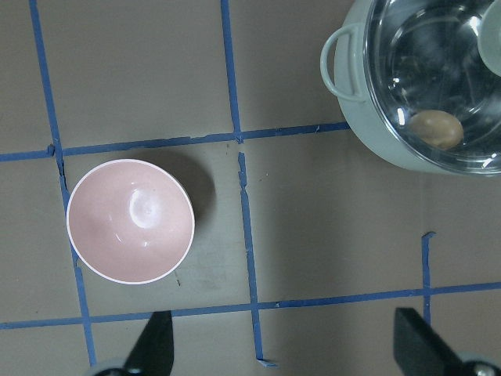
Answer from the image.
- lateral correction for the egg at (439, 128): right
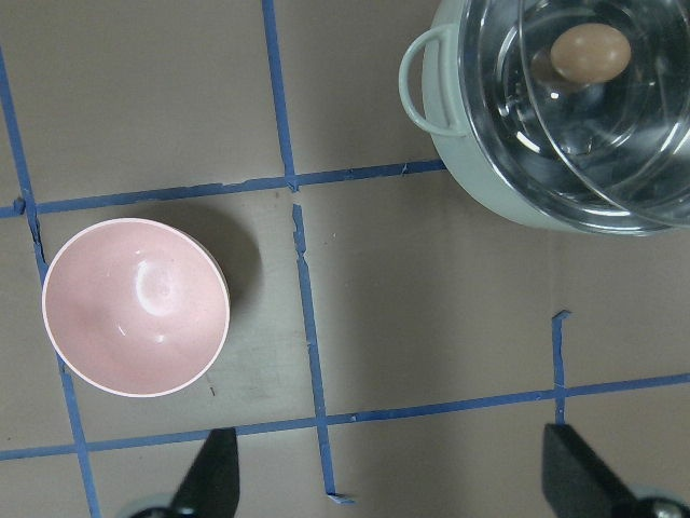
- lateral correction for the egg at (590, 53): right
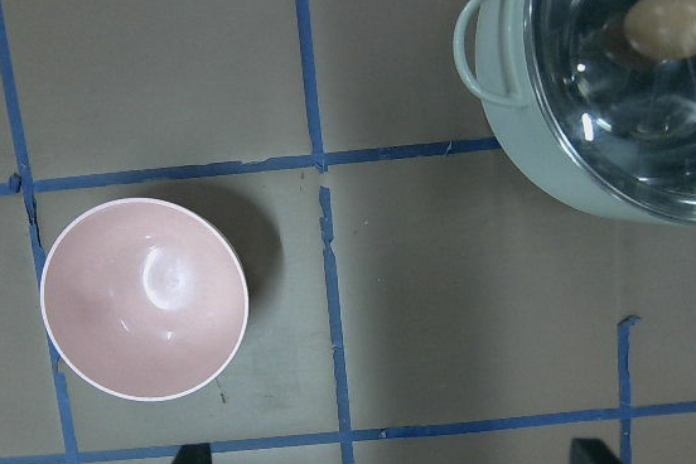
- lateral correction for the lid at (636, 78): right
